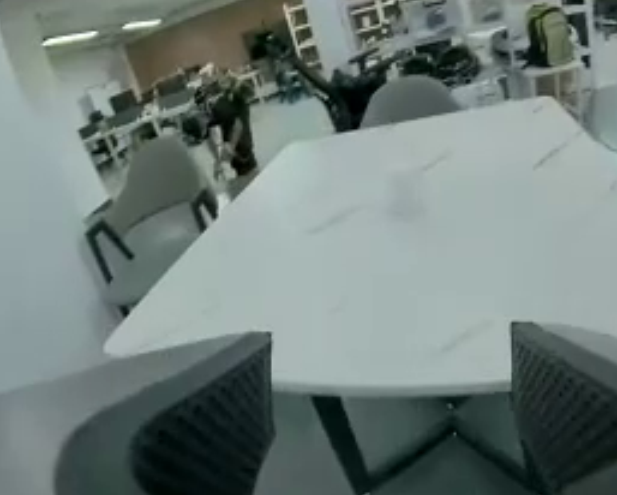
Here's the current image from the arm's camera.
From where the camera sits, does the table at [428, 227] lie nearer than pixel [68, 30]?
yep
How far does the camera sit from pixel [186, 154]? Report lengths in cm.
~141.4 cm
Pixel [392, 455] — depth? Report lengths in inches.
~37.1 in
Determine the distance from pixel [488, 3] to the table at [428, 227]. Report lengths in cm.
~256.5 cm
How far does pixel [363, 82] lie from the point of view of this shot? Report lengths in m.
~2.122 m
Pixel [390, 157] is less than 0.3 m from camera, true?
nope
